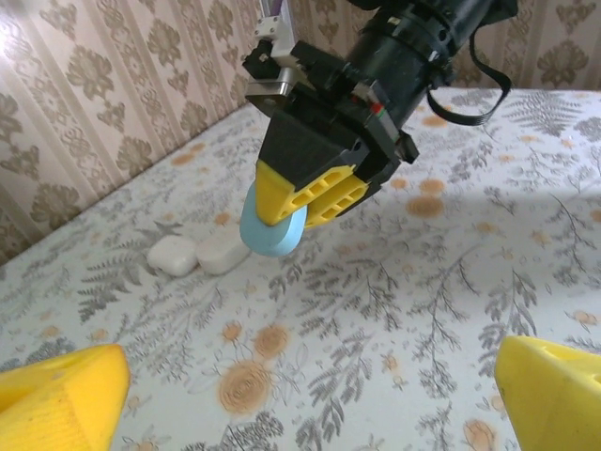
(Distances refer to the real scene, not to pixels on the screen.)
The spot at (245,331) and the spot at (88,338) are 0.155 m apart.
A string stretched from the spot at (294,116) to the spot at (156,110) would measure 0.477 m.
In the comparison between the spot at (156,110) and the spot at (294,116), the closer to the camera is the spot at (294,116).
